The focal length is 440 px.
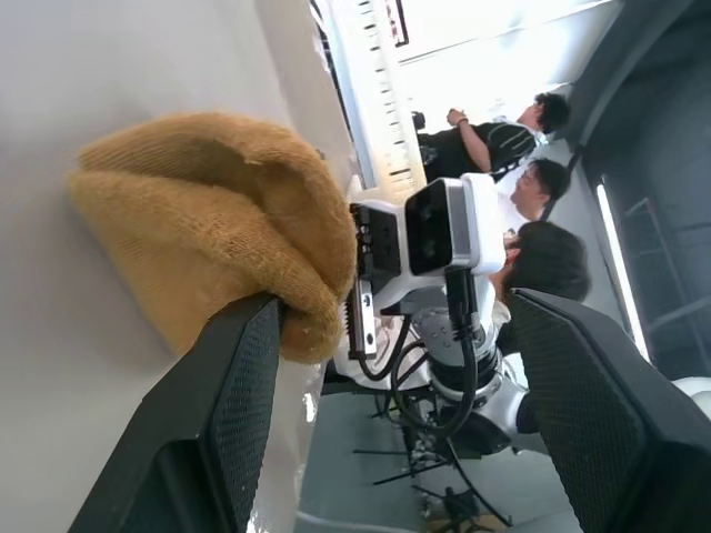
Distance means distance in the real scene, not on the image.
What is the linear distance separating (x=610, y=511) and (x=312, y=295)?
0.067 metres

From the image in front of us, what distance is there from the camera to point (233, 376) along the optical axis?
0.228 feet

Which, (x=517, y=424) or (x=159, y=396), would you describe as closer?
(x=159, y=396)

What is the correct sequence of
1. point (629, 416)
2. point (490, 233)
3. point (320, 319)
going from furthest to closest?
point (490, 233) → point (320, 319) → point (629, 416)

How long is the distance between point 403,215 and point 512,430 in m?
0.236

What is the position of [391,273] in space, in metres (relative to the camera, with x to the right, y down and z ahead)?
(0.019, 0.003, 0.229)

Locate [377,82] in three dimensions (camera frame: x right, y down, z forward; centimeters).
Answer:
(2.1, -16.7, 39.4)

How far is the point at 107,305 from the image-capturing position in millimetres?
127

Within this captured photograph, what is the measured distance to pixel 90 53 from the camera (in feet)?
0.487

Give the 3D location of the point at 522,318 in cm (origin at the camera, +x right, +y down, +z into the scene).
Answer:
(3.7, 1.1, 9.6)

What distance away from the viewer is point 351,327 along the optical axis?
0.226 metres

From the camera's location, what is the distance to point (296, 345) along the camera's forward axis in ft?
0.361

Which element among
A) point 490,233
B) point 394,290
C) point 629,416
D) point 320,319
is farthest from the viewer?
point 394,290

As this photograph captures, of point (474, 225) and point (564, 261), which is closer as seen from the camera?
point (474, 225)

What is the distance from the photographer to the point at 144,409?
6.4cm

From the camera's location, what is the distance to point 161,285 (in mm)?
125

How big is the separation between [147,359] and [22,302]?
1.66 inches

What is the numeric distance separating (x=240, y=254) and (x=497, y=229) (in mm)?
137

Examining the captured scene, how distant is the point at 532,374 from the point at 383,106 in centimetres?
35.7

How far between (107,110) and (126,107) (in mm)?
13

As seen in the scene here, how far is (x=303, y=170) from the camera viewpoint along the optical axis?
99mm

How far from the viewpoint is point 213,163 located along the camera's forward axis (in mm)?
109

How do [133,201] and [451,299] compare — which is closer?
[133,201]
